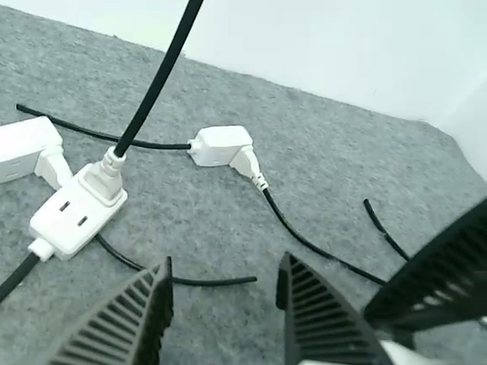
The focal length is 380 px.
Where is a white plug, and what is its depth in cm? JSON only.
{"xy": [88, 199], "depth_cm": 20.8}
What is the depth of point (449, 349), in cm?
30.0
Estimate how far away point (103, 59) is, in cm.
36.7
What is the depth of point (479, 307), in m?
0.093
